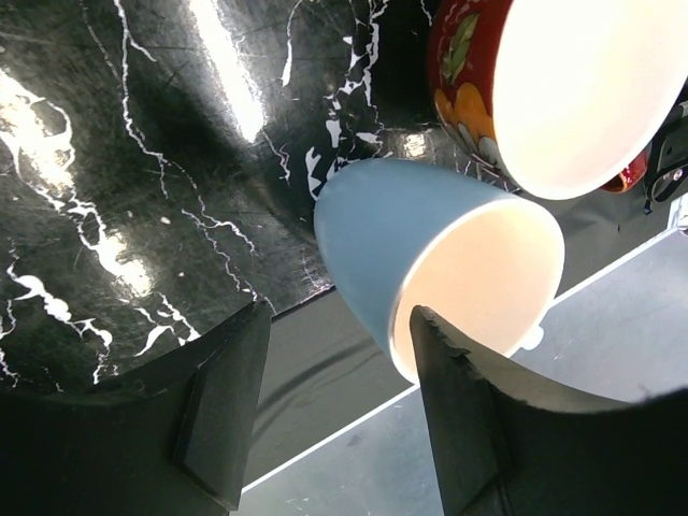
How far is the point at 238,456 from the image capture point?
0.11 metres

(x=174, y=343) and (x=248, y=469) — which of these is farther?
(x=248, y=469)

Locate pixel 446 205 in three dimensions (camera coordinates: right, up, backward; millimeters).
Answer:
(35, 19, -144)

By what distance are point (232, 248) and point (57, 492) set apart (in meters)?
0.17

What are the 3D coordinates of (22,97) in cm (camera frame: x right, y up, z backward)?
(-12.1, 6.1, -15.5)

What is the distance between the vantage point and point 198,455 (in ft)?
0.27

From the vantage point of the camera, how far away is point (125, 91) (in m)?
0.17

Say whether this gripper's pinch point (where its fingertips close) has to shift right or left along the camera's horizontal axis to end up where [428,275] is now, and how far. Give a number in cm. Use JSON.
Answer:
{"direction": "right", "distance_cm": 4.1}

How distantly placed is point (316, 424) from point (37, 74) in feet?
0.84

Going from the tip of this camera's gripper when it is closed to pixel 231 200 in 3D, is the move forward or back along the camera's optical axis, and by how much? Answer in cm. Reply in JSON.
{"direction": "forward", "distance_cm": 5.7}

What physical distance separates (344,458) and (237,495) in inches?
9.68

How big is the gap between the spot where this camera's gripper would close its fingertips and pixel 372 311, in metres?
0.01

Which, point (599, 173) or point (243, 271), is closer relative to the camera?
point (599, 173)

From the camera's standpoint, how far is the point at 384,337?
14.6 centimetres

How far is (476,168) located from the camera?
0.26 metres

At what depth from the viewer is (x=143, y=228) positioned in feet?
0.64

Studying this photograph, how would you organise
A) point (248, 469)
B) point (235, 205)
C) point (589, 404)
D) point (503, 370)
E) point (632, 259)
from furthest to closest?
point (632, 259) → point (248, 469) → point (235, 205) → point (503, 370) → point (589, 404)

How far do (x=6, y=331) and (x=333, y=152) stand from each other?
0.575 feet

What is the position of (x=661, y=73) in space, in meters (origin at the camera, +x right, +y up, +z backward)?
(0.140, 0.083, -0.184)

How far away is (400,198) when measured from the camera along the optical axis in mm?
160

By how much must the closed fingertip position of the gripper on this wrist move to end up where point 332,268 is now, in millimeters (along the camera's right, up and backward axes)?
(-4, 16, -43)

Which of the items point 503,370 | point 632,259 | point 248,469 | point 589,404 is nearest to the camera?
point 589,404

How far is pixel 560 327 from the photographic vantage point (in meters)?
0.39

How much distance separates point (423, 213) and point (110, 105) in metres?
0.13

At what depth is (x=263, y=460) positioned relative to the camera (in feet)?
0.97

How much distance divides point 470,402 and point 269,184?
0.16 m
